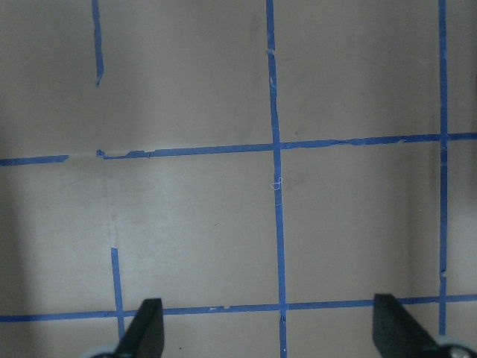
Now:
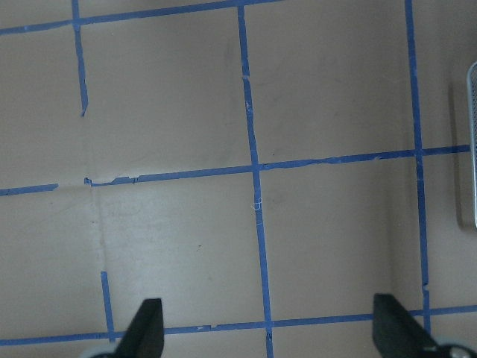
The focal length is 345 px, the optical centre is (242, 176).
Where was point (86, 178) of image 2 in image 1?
[98, 150]
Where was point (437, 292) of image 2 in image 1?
[454, 280]
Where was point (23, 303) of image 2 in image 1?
[28, 278]
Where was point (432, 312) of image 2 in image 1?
[448, 299]
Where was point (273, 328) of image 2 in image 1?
[287, 311]
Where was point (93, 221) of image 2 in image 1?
[105, 196]
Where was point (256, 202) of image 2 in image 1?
[276, 182]
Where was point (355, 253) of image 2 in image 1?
[374, 238]
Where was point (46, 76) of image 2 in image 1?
[60, 40]
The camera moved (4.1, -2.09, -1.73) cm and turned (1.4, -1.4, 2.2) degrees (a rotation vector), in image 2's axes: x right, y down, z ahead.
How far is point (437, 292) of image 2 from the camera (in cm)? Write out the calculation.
Same point in image 1: (454, 280)
Lens distortion: small
Without the rotation = (454, 280) rotated by (-1.4, 1.4, -2.2) degrees = (472, 282)
Shift in x = 472 - 437 = 35 px
Pixels from centre = 472 - 242 = 230 px
Depth = (focal length × move right - pixels from centre × move ahead) / shift = (345 × 4.1 - 230 × (-1.73)) / 35 = (1414.5 - (-397.9)) / 35 = 1812.4 / 35 = 51.8 cm
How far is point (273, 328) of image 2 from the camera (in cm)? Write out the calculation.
Same point in image 1: (287, 311)
Lens distortion: small
Without the rotation = (287, 311) rotated by (-1.4, 1.4, -2.2) degrees = (301, 319)
Shift in x = 301 - 273 = 28 px
Pixels from centre = 301 - 242 = 59 px
Depth = (focal length × move right - pixels from centre × move ahead) / shift = (345 × 4.1 - 59 × (-1.73)) / 28 = (1414.5 - (-102.07)) / 28 = 1516.57 / 28 = 54.2 cm
